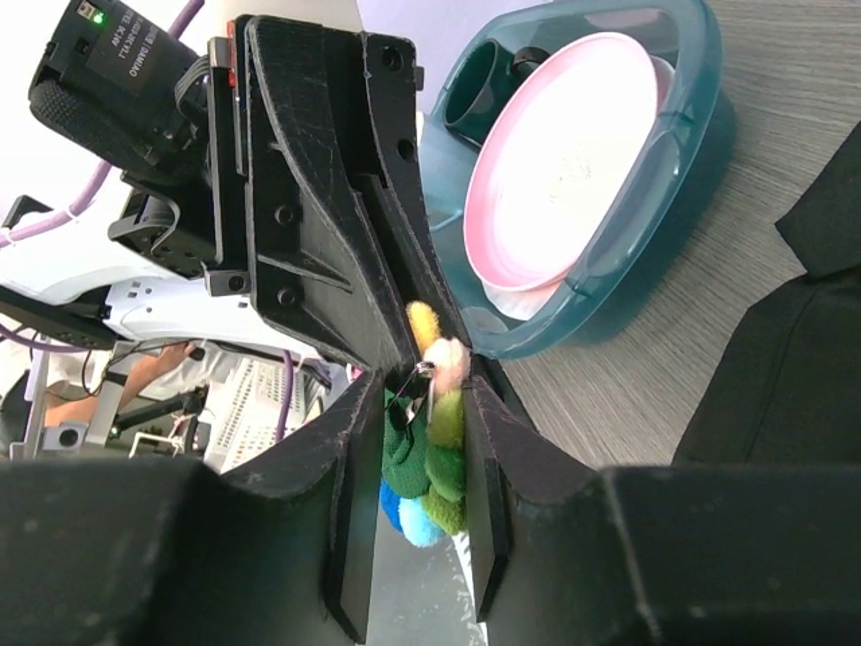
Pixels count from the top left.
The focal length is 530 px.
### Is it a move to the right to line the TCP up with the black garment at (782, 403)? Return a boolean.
true

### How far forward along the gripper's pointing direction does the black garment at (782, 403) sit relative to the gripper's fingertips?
50 mm

